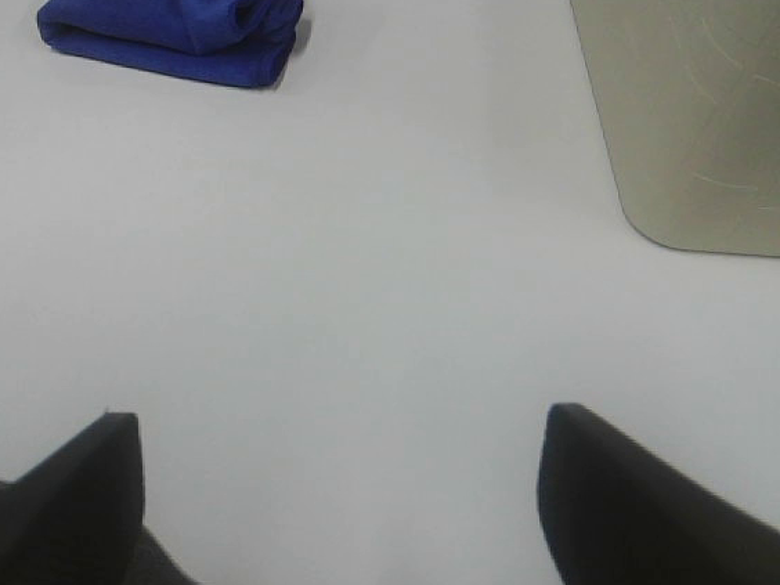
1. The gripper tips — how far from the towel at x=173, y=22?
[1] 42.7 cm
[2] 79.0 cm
[1] 42.7 cm
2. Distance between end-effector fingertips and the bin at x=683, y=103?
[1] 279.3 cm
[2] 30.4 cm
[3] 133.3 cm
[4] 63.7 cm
[2] 30.4 cm
